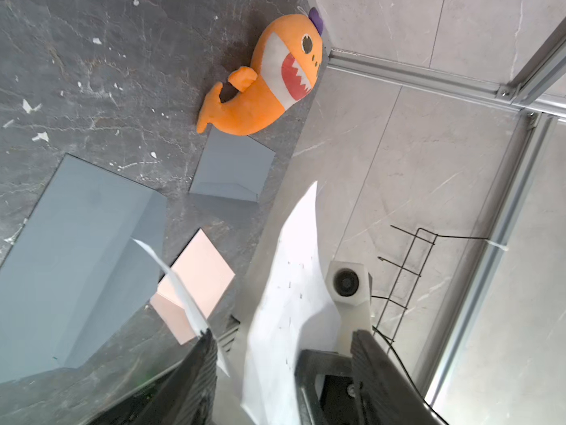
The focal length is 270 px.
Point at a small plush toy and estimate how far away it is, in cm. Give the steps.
Pixel: (278, 80)
Edges: (222, 131), (322, 22)
Apparent span = √((322 - 222)² + (131 - 22)²) = 148 px
Real span ≈ 21.6 cm
Depth = focal length × real span / apparent span = 270 × 21.6 / 148 = 39.4 cm
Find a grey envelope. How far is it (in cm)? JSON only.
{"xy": [75, 280], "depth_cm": 29.7}
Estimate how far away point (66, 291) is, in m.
0.293
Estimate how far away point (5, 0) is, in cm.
18.3
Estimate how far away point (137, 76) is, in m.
0.279
